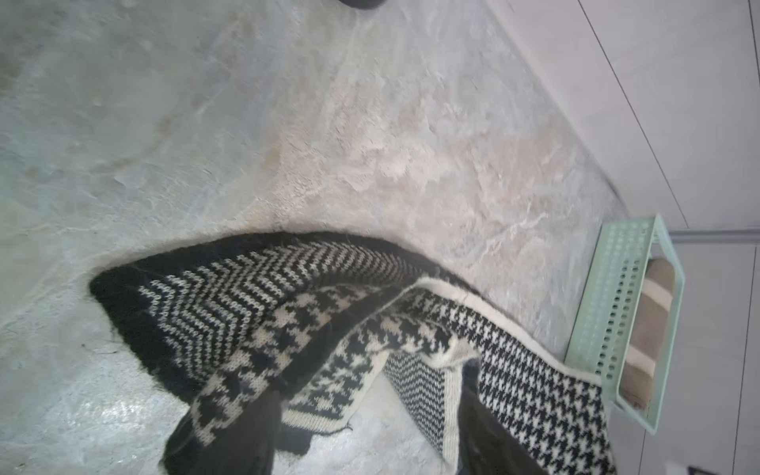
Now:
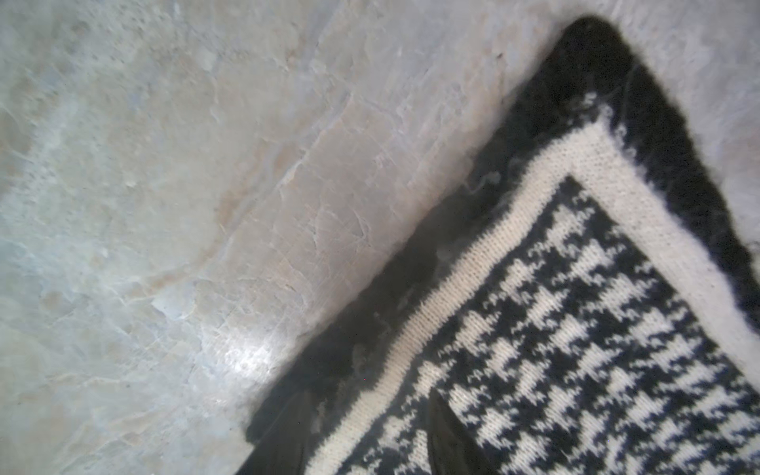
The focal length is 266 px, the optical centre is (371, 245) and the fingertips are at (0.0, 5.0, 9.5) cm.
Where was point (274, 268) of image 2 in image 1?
[196, 159]
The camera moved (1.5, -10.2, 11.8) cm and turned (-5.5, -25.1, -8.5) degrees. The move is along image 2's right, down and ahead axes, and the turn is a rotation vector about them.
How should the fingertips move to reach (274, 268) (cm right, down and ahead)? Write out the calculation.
In image 1: (196, 159)
Lens distortion: small, but non-square pixels can throw off triangulation
Depth by eye ≈ 10.8 cm
Right of the camera = (x − centre x) × depth ÷ focal length = (274 − 371) × 10.8 ÷ 266 = -3.9 cm
Down from the camera = (y − centre y) × depth ÷ focal length = (268 − 245) × 10.8 ÷ 266 = 0.9 cm
From the fingertips = (right, down, depth) − fingertips = (-3.9, 0.9, 10.8) − (0.0, 5.0, 9.5) = (-3.9, -4.1, 1.3) cm
If I closed now, would that point be between the fingertips? no
